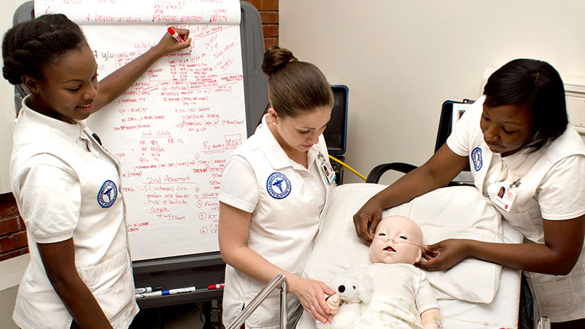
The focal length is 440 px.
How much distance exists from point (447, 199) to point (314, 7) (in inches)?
71.1

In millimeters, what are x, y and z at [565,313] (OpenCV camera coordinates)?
(880, 481, 1428)

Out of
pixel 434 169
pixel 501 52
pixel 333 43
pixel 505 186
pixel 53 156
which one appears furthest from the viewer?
pixel 333 43

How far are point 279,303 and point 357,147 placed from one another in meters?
1.73

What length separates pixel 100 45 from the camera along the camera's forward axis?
1.56 meters

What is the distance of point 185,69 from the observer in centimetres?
166

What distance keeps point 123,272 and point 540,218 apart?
1.22 metres

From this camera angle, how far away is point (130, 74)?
1548mm

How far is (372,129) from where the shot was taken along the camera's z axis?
2.72 m

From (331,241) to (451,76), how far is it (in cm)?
127

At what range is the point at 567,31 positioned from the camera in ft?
5.82

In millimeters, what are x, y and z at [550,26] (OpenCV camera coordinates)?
(1061, -568, 1822)

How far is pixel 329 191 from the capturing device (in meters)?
1.41

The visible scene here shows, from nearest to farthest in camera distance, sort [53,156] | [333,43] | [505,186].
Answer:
[53,156] → [505,186] → [333,43]

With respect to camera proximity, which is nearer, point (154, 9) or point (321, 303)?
point (321, 303)

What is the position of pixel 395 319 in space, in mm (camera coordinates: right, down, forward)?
(254, 382, 1089)

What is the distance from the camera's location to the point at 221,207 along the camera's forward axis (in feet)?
3.94

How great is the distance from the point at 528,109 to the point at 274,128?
2.20 feet

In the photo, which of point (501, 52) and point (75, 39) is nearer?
point (75, 39)

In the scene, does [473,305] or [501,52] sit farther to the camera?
[501,52]

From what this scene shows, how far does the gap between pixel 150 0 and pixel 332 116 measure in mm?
1210

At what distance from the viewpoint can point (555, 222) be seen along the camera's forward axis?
1138 millimetres

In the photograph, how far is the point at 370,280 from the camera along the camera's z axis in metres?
1.15
